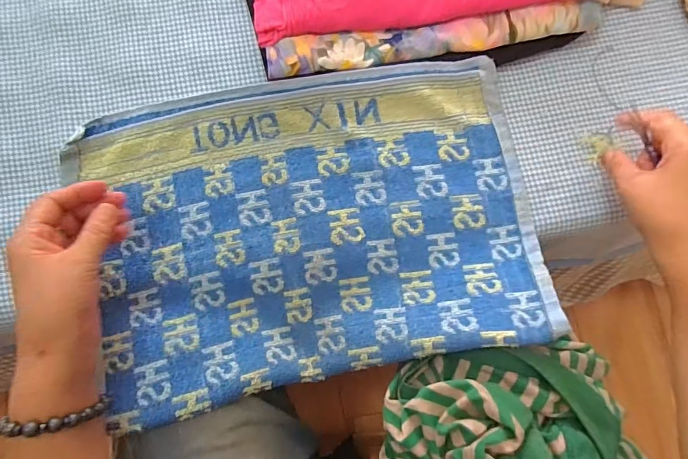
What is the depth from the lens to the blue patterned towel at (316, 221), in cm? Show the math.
Opposite edges: (100, 285), (525, 192)
Physical size across the line of sight ≈ 39.4 cm
Size in the image = √((525 - 100)² + (285 - 192)²) = 435 px
Focal length ≈ 430 px
Distance from the camera = focal length · physical size / size in the image = 430 · 39.4 / 435 = 38.9 cm
